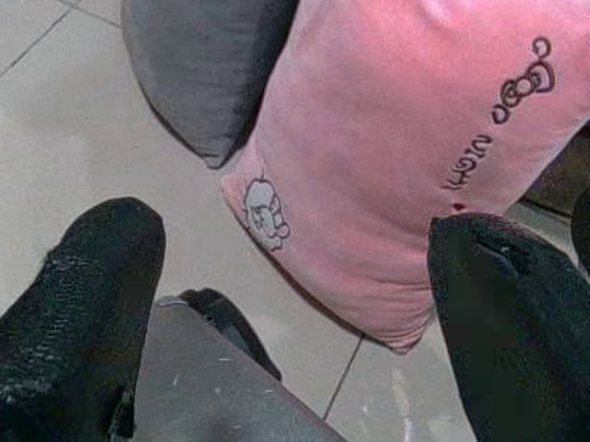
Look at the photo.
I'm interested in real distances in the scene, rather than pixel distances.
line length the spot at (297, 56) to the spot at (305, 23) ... 3cm
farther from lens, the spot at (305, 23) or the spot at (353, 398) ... the spot at (353, 398)
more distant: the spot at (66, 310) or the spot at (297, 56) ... the spot at (297, 56)
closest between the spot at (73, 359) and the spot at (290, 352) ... the spot at (73, 359)
